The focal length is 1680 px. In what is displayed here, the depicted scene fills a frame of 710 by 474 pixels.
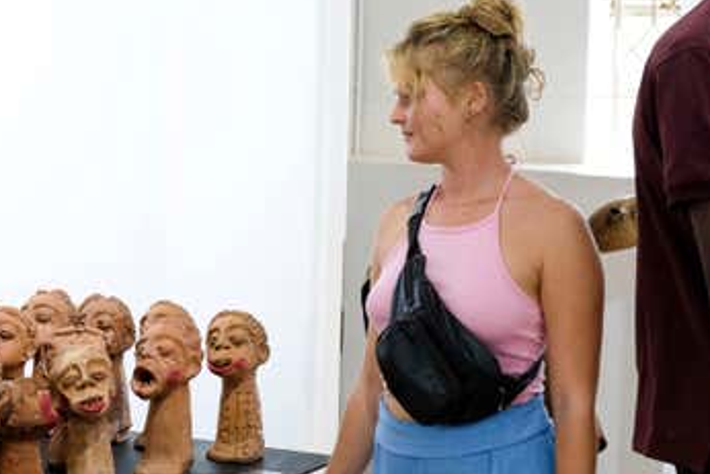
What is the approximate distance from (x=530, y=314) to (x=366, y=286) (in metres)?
0.35

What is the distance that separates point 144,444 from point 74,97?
1.32 metres

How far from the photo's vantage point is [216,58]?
4.39 meters

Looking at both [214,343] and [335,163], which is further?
[335,163]

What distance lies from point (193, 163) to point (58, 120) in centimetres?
55

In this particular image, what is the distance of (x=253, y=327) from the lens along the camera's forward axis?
3035 millimetres

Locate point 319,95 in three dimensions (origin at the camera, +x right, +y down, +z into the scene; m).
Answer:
(-0.09, -0.36, 4.30)

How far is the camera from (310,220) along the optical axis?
4.34m

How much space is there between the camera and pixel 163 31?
441cm

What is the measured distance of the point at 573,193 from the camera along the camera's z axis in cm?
642

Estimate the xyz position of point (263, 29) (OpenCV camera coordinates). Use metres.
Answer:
(-0.24, -0.54, 4.34)

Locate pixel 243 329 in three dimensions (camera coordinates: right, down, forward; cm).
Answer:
(-20, 17, 302)

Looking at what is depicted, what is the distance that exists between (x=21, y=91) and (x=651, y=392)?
197 centimetres

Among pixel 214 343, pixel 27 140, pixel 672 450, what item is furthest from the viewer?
pixel 27 140

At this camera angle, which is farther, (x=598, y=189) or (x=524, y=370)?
(x=598, y=189)

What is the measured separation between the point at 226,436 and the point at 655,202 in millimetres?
1042

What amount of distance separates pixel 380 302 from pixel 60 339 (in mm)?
580

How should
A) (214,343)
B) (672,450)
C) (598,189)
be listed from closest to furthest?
1. (672,450)
2. (214,343)
3. (598,189)

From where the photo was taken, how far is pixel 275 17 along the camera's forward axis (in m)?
4.32

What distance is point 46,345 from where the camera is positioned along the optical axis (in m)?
2.77

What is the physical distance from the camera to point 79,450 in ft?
9.11

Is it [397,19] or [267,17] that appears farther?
[397,19]

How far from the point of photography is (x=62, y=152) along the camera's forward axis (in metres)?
4.00
